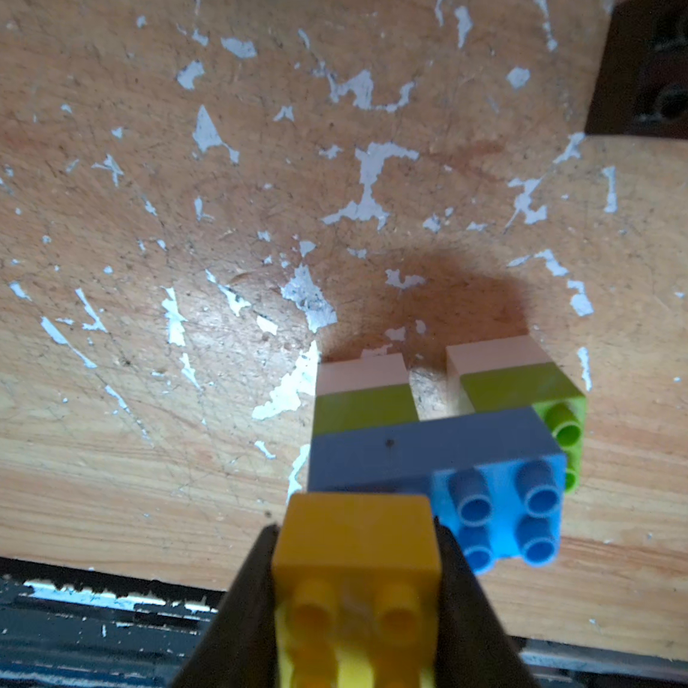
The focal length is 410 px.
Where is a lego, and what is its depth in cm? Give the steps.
Position in the image: (358, 551)
Endpoints: (274, 590), (438, 590)
Size in pixels = 438 - 274 = 164 px
Real size ≈ 3.0 cm
Distance from the camera = focal length * real size / size in pixels = 410 * 3.0 / 164 = 7.5 cm
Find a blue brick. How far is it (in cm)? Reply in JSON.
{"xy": [486, 464], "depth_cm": 9.8}
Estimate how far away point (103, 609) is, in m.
0.200
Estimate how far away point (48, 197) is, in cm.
12.6
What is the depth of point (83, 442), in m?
0.160
